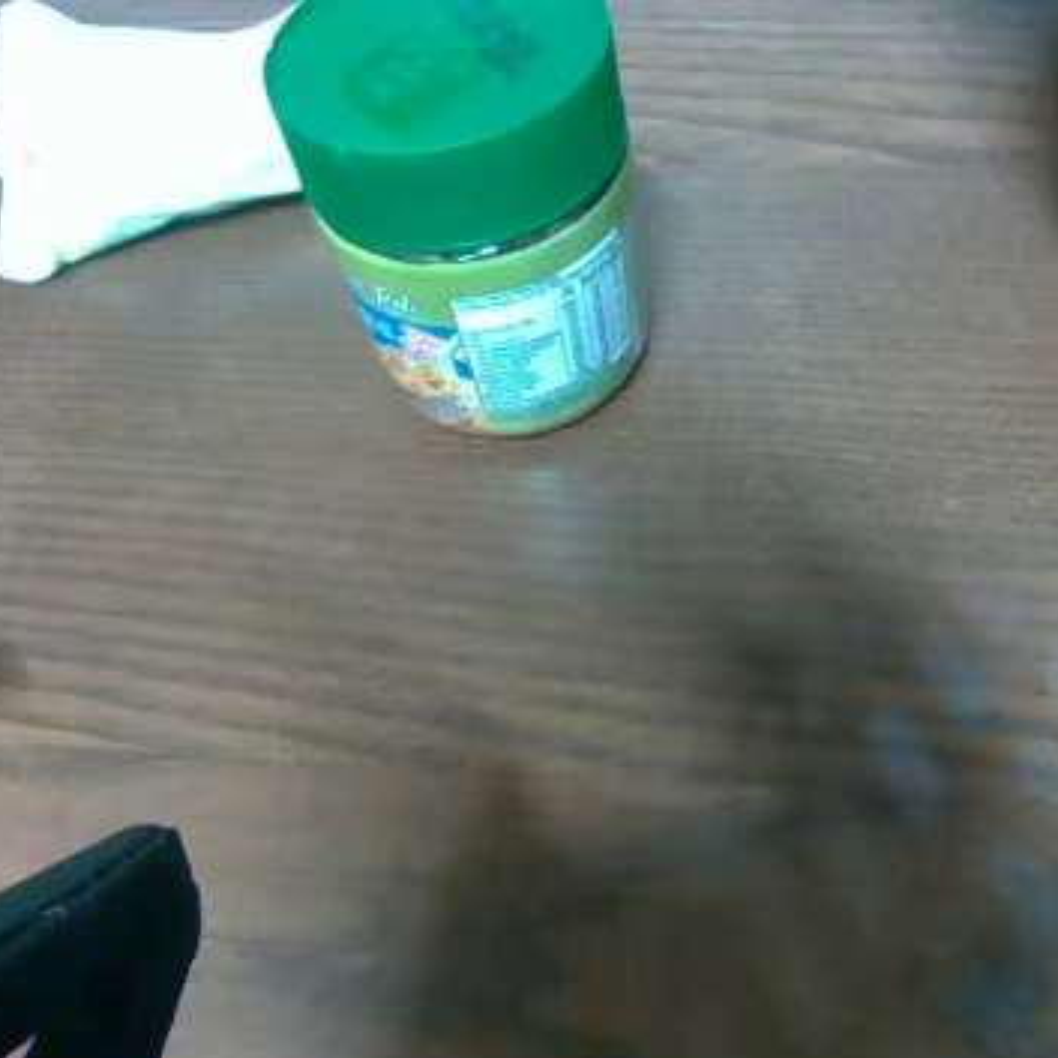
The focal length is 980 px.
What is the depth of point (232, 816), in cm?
19.2
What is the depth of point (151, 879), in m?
0.088
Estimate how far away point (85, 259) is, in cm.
28.0
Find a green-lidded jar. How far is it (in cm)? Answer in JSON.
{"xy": [448, 100], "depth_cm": 17.5}
